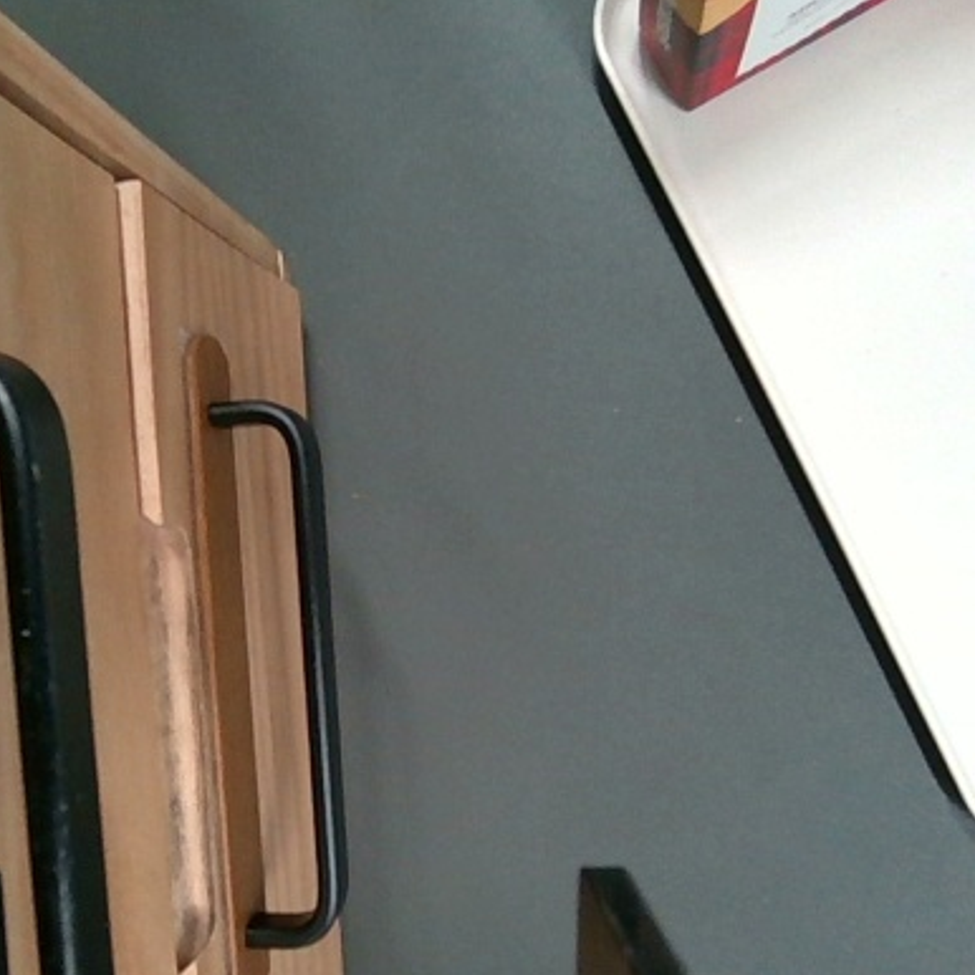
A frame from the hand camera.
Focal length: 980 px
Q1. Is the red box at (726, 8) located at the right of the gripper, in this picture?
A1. yes

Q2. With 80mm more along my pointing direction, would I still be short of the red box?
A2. yes

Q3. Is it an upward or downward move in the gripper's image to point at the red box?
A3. up

